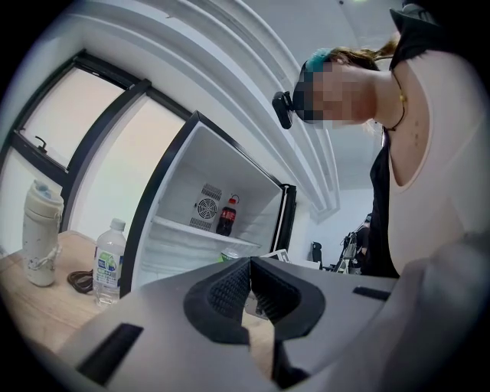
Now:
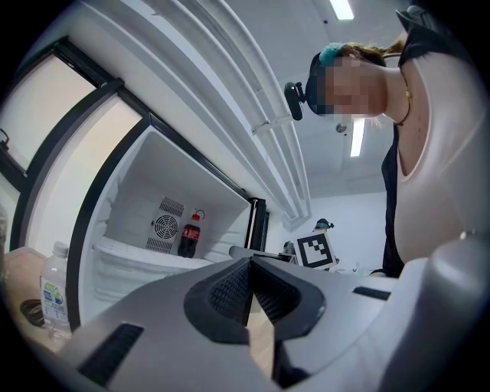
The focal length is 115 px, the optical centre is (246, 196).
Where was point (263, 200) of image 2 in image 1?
[294, 187]
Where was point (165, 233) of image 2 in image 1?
[206, 214]
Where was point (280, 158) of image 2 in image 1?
[309, 146]
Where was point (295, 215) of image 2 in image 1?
[323, 207]
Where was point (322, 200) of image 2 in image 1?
[352, 192]
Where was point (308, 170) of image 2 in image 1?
[339, 159]
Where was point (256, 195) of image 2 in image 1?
[287, 182]
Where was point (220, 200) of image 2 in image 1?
[254, 185]
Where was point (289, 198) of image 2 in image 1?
[318, 189]
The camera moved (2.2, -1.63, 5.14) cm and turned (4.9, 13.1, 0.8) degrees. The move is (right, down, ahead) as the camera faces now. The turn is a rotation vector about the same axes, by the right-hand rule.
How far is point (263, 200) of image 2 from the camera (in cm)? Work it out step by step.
Match in image 1: (294, 187)
Lens distortion: small
Without the rotation = (294, 187) rotated by (-4.9, -13.1, -0.8) degrees = (265, 197)
Shift in y = 197 - 200 = -3 px, too small to triangulate
Depth ≈ 43.0 cm
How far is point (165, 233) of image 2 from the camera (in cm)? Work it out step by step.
Match in image 1: (206, 214)
Lens distortion: too large to triangulate
Depth ≈ 33.4 cm
